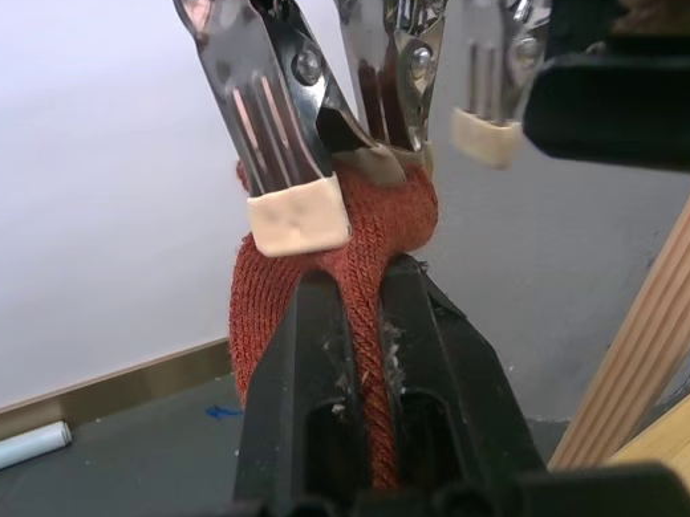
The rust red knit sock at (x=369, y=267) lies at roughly 8.3 centimetres from the camera.
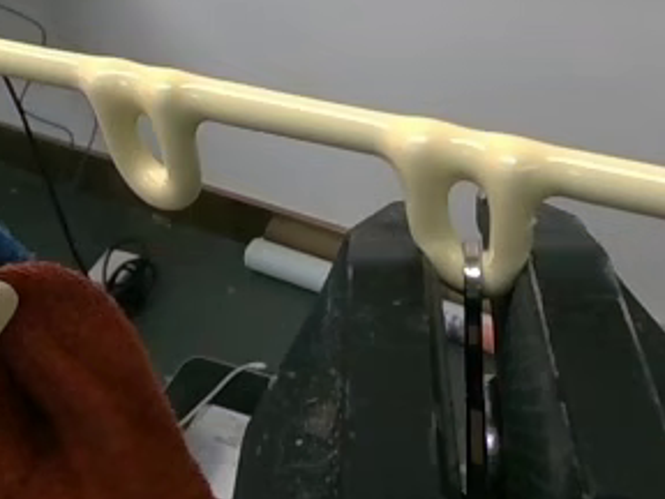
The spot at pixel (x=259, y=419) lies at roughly 6.9 centimetres from the camera.
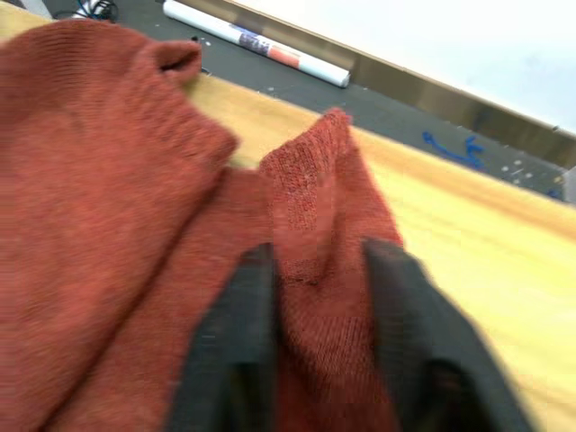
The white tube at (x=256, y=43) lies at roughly 97.5 centimetres from the camera.
